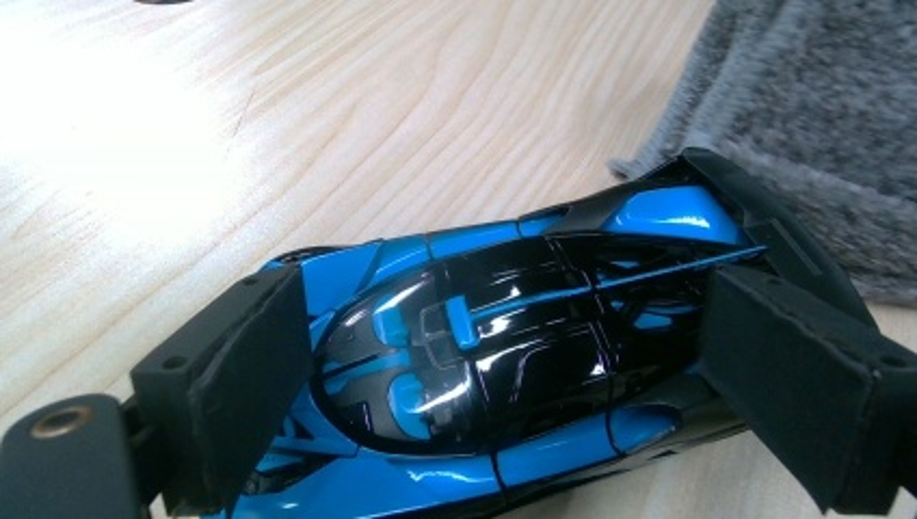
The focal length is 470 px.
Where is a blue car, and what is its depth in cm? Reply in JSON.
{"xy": [504, 386], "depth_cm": 9.1}
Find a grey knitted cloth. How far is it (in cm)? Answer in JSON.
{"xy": [794, 98], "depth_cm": 13.0}
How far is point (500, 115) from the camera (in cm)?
18.5
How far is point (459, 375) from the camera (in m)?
0.092
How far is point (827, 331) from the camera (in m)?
0.063
